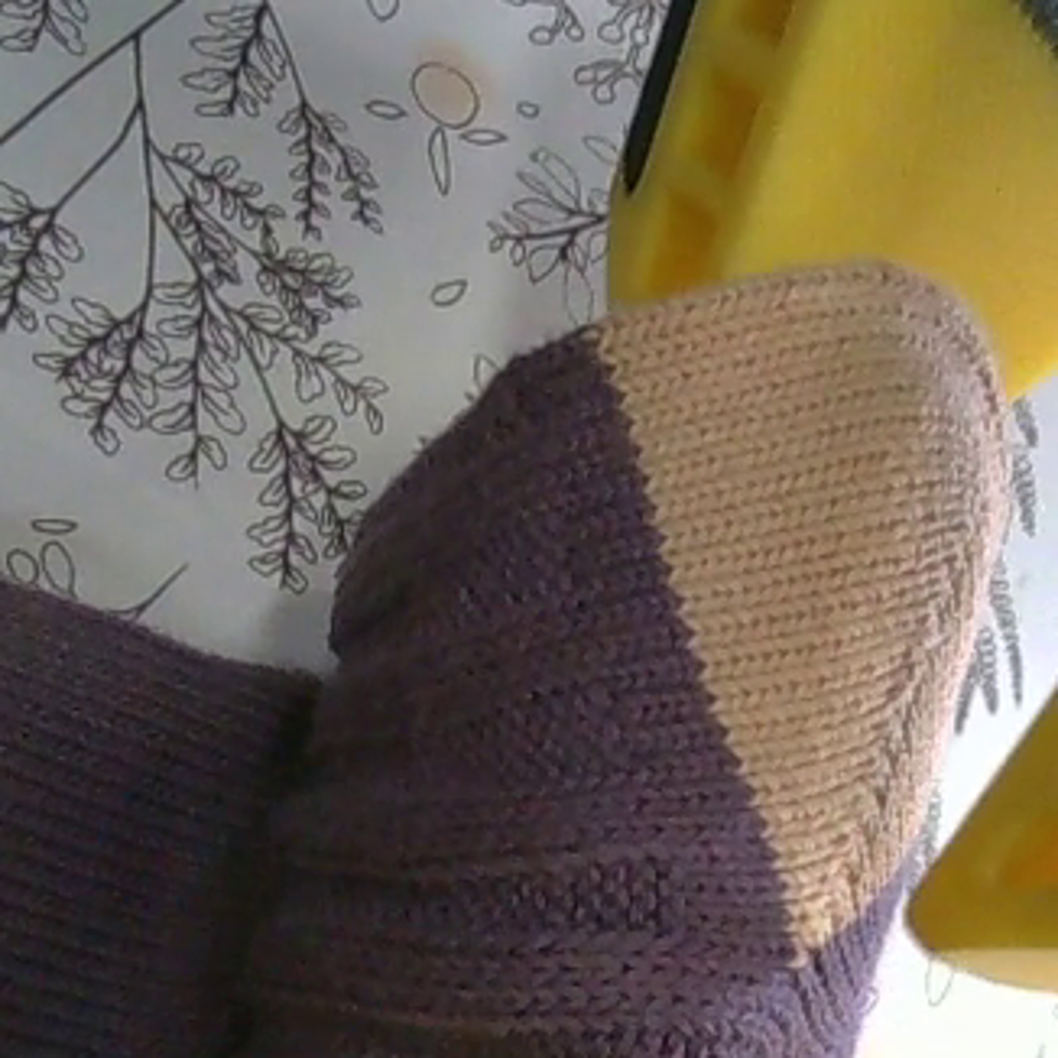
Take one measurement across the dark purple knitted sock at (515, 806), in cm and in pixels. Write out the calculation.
Real size ≈ 4.5 cm
Endpoints: (312, 749), (887, 912)
Size in the image = sqrt((887 - 312)^2 + (912 - 749)^2) = 598 px
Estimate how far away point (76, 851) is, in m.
0.099
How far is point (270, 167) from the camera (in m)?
0.139
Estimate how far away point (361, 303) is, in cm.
14.0
